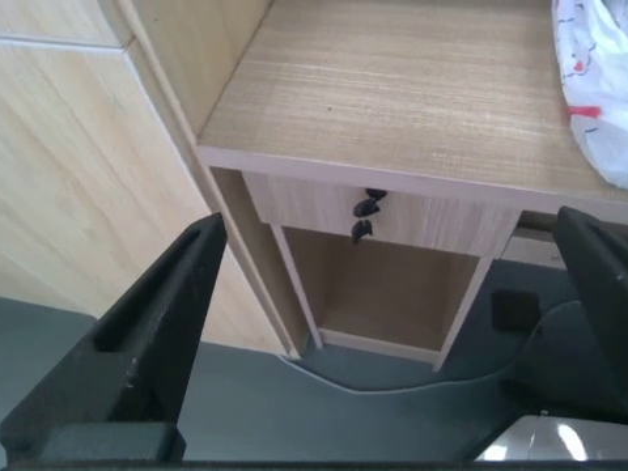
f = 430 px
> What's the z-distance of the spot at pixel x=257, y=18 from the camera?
514 millimetres.
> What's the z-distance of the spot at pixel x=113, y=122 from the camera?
401 millimetres.
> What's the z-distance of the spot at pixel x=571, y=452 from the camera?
826 millimetres.
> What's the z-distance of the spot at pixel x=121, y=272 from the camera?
718 millimetres.
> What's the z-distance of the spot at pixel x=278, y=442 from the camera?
924 millimetres.
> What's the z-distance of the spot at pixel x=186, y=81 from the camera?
395 millimetres.
